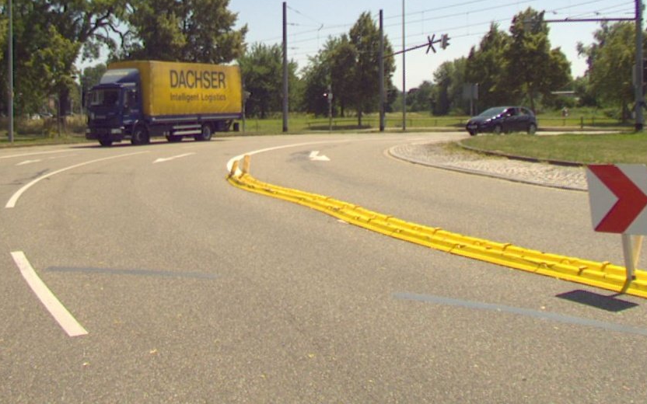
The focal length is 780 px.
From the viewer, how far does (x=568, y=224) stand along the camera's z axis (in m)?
8.49

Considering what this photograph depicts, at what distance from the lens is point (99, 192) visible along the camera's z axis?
1212 cm

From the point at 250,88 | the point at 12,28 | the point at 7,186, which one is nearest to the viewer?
the point at 7,186

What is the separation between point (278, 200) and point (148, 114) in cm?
2301

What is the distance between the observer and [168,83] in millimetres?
33623

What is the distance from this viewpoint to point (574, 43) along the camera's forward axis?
61693 mm

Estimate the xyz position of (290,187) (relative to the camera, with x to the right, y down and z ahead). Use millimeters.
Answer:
(-530, -219, 12115)

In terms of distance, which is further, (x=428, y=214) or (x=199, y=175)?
(x=199, y=175)

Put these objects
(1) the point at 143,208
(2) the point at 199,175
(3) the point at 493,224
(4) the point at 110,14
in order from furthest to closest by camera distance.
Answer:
(4) the point at 110,14 → (2) the point at 199,175 → (1) the point at 143,208 → (3) the point at 493,224

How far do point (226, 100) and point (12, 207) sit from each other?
26.8 metres

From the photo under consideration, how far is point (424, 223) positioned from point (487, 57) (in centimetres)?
6459

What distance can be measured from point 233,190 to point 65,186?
3424 mm

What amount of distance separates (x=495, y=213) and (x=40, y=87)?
5423cm

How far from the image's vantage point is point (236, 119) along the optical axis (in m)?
38.0

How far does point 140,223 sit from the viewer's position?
882 centimetres

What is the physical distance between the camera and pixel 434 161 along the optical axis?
57.0ft

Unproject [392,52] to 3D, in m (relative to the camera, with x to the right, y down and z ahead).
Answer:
(5.75, -12.28, 65.94)

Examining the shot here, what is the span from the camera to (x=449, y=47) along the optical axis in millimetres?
51030

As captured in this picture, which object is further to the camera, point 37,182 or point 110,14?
point 110,14

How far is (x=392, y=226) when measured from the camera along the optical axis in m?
8.47

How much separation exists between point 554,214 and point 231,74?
29256 mm

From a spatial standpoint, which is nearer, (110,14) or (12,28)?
(12,28)

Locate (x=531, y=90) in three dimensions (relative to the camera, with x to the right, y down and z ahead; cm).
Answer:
(1755, -940, 6908)
